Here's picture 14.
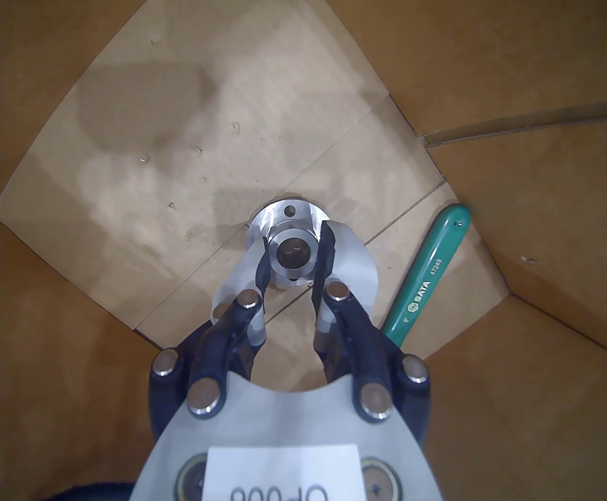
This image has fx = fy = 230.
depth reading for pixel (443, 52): 7.9 cm
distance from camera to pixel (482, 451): 11.4 cm
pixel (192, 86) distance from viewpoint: 11.5 cm
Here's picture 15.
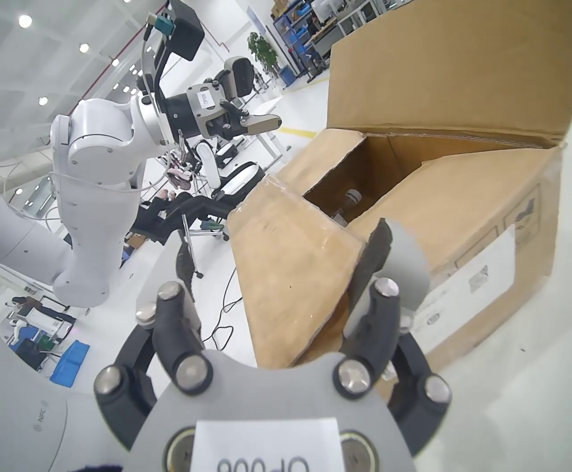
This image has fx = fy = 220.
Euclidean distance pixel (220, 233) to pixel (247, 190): 54.3 cm
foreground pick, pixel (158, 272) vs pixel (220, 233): pixel (158, 272)
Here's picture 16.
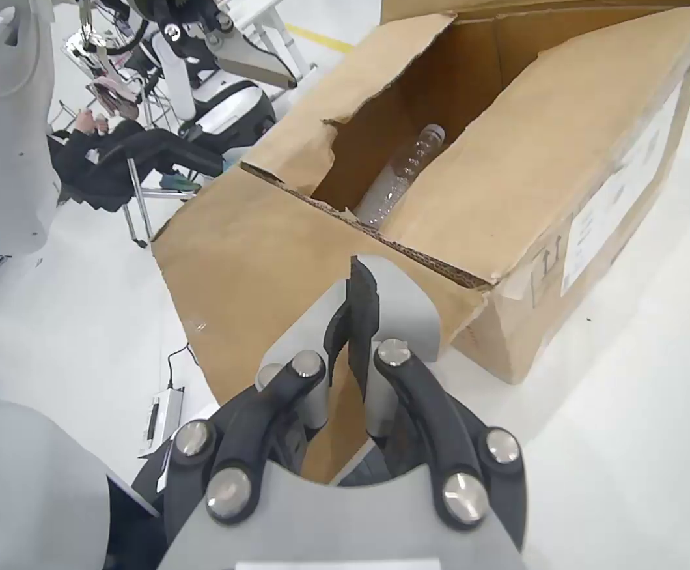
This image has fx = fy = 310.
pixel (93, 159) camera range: 152.1 cm
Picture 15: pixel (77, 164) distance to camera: 25.2 cm
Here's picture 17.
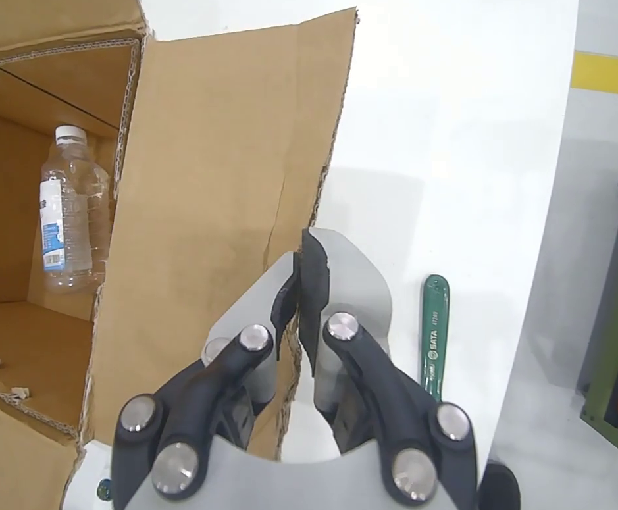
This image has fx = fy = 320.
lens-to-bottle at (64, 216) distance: 34.4 cm
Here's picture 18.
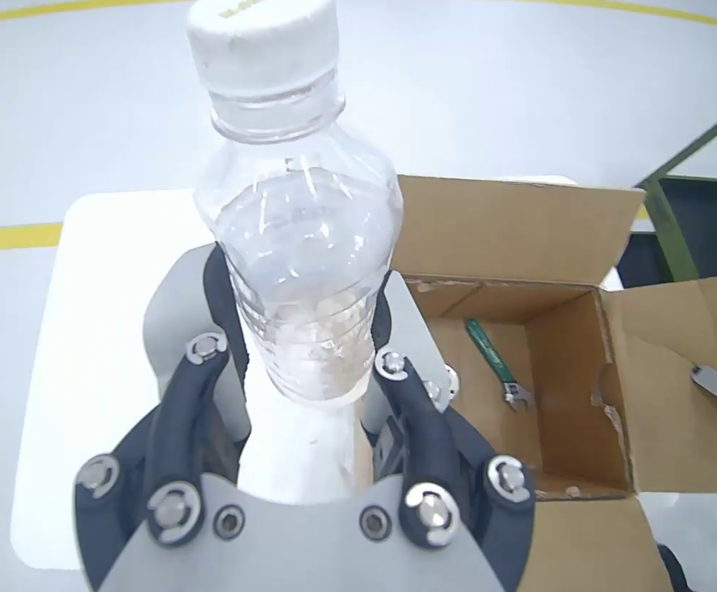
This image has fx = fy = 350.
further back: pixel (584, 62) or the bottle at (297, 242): pixel (584, 62)
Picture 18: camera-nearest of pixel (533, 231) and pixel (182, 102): pixel (533, 231)
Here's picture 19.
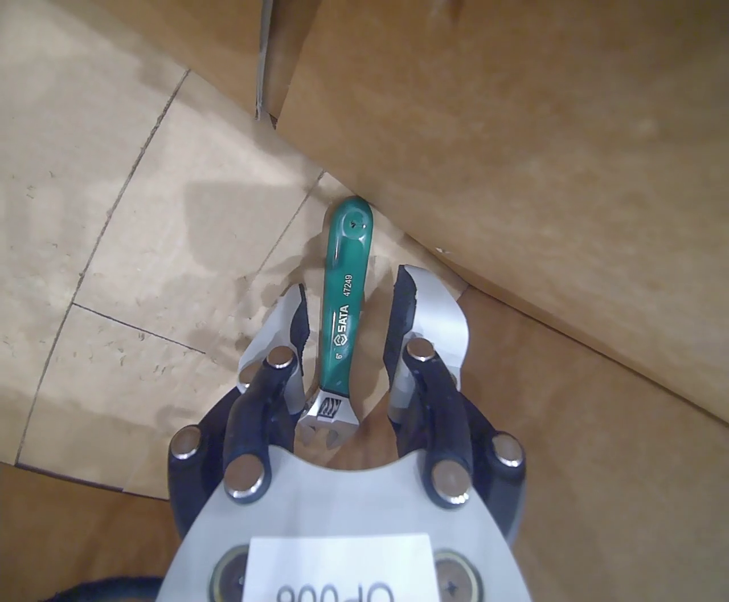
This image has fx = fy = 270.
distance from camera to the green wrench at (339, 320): 14.5 cm
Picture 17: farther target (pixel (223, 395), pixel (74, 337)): pixel (74, 337)
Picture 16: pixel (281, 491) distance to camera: 5.9 cm
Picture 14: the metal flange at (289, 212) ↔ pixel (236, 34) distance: 9.5 cm
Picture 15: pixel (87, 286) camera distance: 36.7 cm
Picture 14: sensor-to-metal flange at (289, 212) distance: 13.6 cm
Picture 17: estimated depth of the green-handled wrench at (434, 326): 26.6 cm
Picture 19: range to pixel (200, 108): 10.4 cm
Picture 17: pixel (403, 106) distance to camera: 28.2 cm
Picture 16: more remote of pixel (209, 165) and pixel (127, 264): pixel (127, 264)
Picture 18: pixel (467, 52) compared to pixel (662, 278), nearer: pixel (662, 278)
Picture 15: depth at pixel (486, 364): 17.8 cm
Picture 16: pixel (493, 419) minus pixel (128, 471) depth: -101.0 cm
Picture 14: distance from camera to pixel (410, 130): 13.1 cm
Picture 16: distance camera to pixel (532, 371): 24.9 cm
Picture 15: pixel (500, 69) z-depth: 15.5 cm
